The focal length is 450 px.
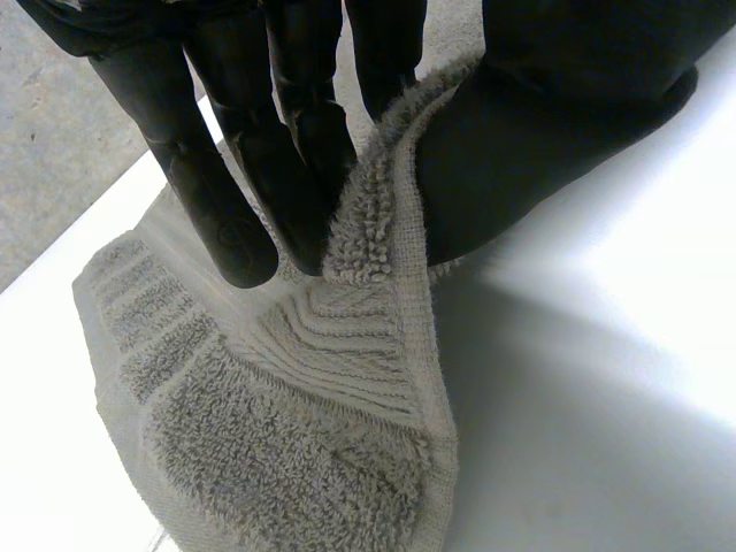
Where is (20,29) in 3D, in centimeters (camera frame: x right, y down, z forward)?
(-40.6, -29.2, 52.2)

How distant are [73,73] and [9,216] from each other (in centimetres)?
19.7

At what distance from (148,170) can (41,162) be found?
0.451 feet

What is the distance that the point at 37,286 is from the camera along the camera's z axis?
50.6 cm

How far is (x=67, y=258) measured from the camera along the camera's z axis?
51.6 centimetres

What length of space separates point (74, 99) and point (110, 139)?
0.197ft

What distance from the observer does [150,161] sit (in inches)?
23.15

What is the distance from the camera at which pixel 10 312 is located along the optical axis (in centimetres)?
49.9

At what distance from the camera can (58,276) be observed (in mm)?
489

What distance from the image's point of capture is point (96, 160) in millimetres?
599

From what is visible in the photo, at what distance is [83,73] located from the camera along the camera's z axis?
0.567 metres

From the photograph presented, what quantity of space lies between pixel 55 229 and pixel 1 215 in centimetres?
5.7

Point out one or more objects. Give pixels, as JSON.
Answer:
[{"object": "raised towel", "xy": [288, 438]}]

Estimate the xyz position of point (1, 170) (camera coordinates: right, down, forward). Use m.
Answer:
(-0.447, -0.133, 0.544)

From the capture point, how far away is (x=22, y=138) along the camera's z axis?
548mm
